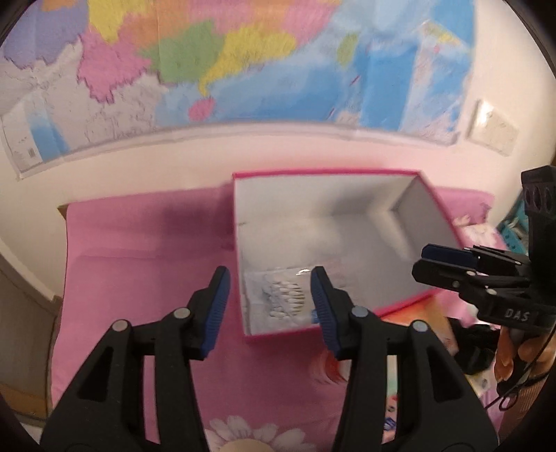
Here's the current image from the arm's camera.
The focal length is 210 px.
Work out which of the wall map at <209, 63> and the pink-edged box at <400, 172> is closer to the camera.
The wall map.
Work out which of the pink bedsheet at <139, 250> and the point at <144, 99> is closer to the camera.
The point at <144, 99>.
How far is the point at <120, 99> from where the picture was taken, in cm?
19.5 cm.
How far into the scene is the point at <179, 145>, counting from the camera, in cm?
26.0 cm.
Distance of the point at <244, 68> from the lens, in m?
0.197 m.
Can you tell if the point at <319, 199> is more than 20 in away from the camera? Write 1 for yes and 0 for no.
0
